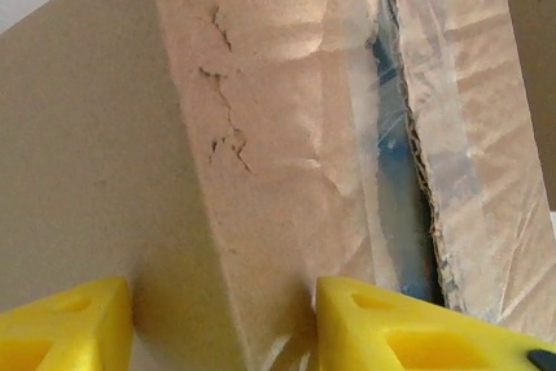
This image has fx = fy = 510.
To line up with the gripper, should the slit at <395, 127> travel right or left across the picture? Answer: left
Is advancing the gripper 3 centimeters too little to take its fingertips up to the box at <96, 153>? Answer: no
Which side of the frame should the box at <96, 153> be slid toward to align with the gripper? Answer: right
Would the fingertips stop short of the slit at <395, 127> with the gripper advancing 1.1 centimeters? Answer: yes
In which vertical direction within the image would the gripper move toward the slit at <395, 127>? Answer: up
